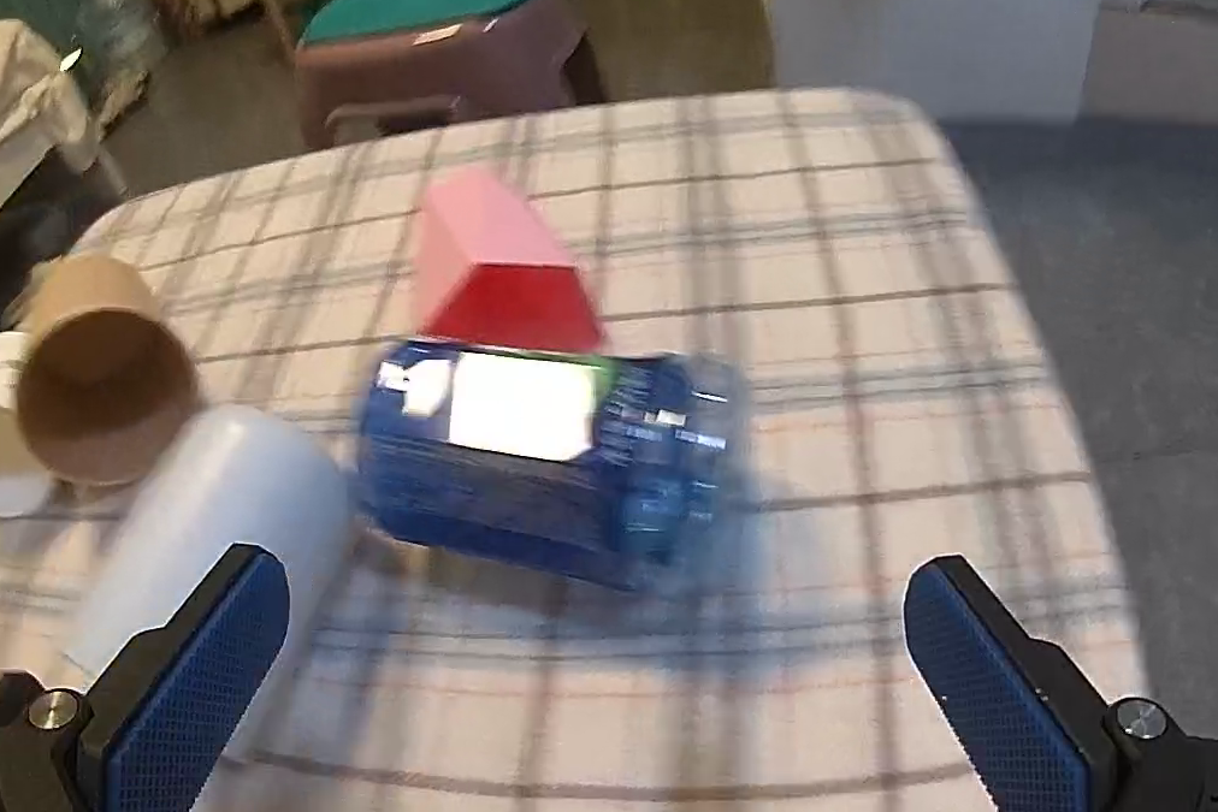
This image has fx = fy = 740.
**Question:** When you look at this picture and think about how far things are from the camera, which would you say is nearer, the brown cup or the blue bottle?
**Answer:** the blue bottle

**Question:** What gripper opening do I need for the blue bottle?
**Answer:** approximately 6.0 centimeters

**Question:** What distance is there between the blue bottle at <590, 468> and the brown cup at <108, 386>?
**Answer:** approximately 28.8 centimeters

